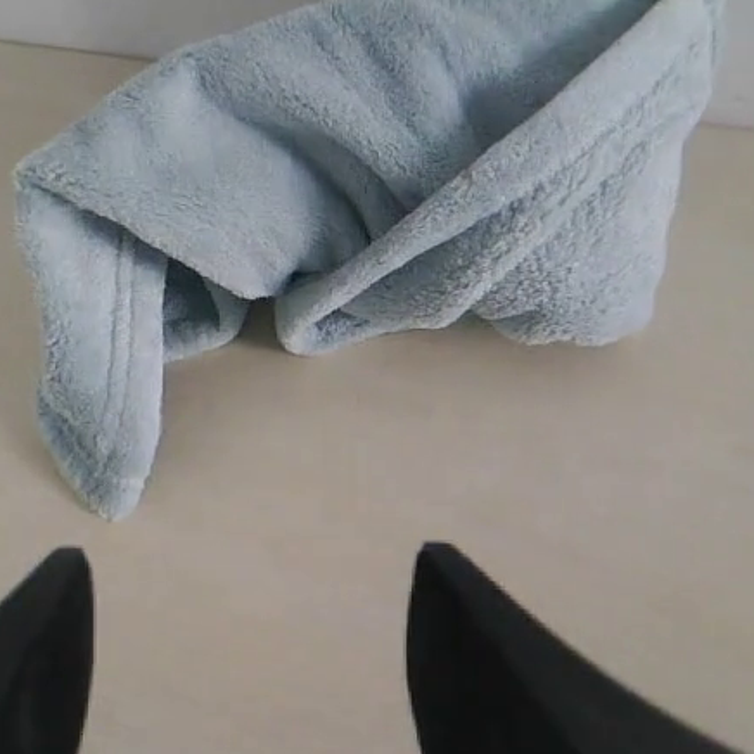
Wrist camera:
> To center the towel @ (396, 192) on the gripper's axis, what sideways and vertical motion is required? Answer in inches.
right: 2.2 inches / up: 1.1 inches
> how much further forward from fingertips to the towel @ (396, 192)
Answer in inches.
8.6 inches
